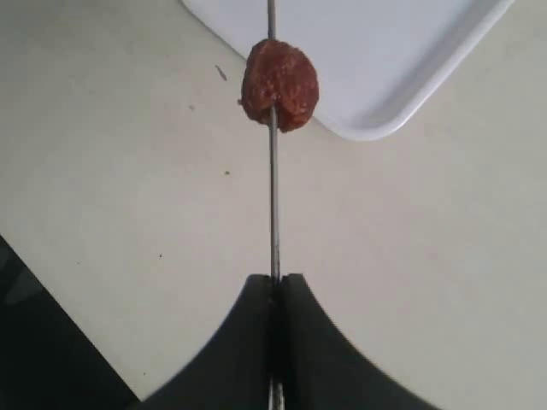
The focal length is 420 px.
the spot at pixel x=292, y=371 distance from viewpoint - 8 centimetres
the spot at pixel x=297, y=173 distance from viewpoint - 27 centimetres
the spot at pixel x=432, y=191 distance from viewpoint - 24 centimetres
the spot at pixel x=261, y=167 distance from viewpoint - 28 centimetres
the spot at pixel x=55, y=45 distance from viewpoint - 34 centimetres
the spot at pixel x=133, y=368 distance from viewpoint - 30 centimetres
viewer distance to the spot at pixel x=66, y=39 - 34 centimetres
distance from the spot at pixel x=66, y=39 to the spot at pixel x=133, y=368 - 26 centimetres
